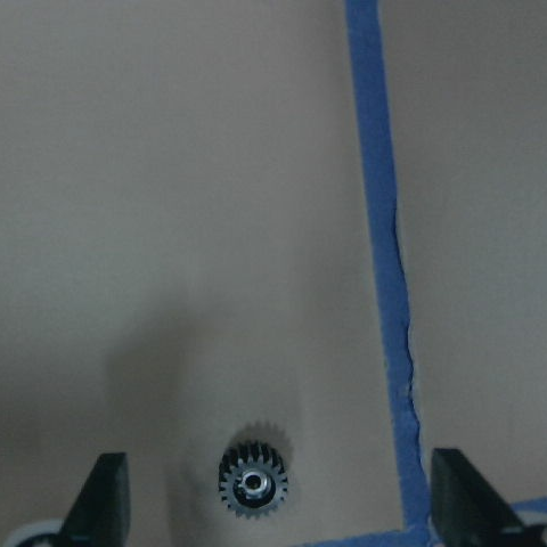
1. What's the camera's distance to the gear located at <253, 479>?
Around 0.185 m
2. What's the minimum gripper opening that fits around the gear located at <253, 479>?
Around 0.024 m
